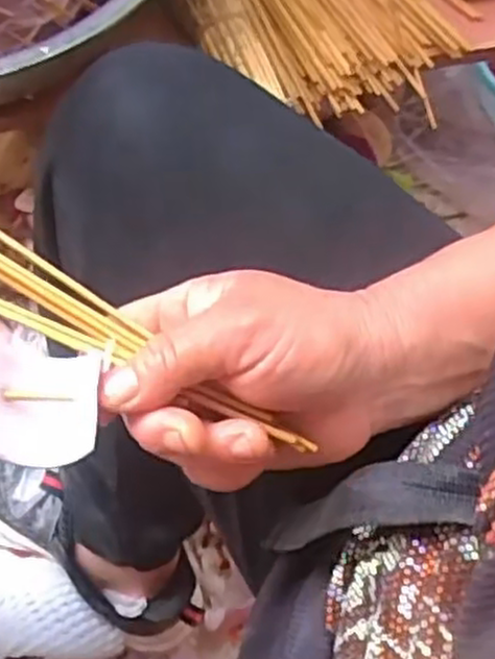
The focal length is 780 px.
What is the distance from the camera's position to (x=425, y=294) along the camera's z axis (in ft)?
1.052

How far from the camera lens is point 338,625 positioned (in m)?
0.286

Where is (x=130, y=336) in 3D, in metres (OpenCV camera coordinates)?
(-0.048, 0.002, 0.310)

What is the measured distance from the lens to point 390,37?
62.3 centimetres

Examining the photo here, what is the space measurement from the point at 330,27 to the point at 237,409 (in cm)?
41.4

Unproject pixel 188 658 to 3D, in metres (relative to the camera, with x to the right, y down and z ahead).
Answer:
(-0.053, 0.278, 0.671)

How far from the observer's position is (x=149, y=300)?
320 millimetres

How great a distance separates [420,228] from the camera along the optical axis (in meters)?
0.364

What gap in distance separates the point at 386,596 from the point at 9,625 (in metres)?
0.426

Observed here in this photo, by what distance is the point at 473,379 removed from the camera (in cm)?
32.2

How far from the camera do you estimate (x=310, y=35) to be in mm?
605

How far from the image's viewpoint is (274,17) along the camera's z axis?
0.602 metres

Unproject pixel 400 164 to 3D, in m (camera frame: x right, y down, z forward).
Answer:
(0.176, -0.197, 0.948)

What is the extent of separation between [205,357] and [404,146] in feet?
2.389

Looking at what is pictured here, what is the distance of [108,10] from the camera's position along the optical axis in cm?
44.8

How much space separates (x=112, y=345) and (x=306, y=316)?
0.252 ft
